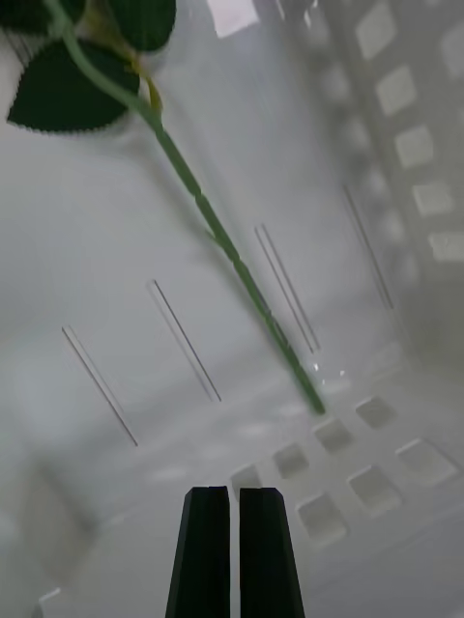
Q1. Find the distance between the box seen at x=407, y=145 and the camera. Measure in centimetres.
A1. 17.1 centimetres.

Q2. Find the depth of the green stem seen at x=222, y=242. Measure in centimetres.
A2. 18.4 centimetres.

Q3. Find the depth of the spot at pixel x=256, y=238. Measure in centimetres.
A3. 19.0 centimetres.

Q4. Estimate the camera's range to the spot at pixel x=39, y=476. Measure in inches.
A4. 7.9 inches.

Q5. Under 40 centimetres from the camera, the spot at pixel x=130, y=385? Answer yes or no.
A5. Yes.

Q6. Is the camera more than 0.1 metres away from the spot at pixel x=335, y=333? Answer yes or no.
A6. Yes.

